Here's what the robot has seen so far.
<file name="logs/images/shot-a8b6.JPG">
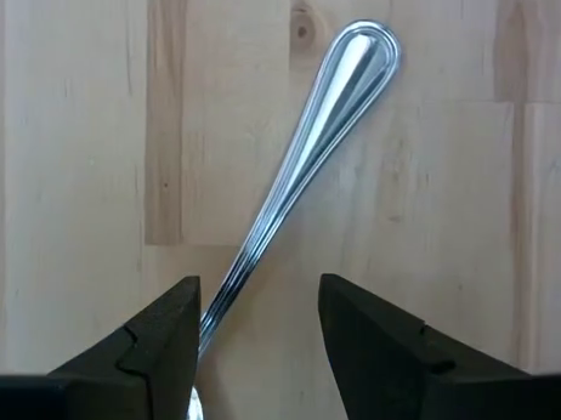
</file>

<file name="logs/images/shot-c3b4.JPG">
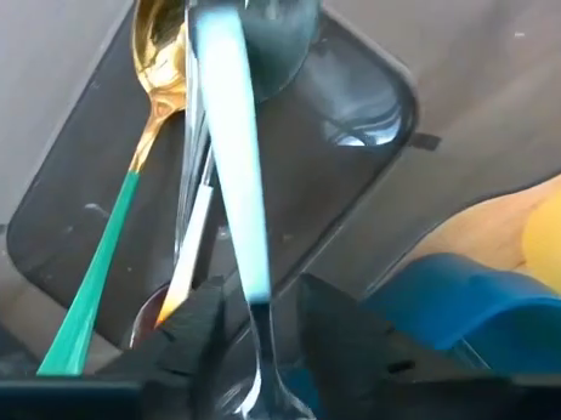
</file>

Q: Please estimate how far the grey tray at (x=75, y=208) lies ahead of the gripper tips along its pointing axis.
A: 81 mm
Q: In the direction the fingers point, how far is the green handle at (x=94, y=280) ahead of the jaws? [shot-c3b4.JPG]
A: 34 mm
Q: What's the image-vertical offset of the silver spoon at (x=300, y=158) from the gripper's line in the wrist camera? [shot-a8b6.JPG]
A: up by 32 mm
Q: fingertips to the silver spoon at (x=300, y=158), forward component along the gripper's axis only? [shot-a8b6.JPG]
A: 25 mm
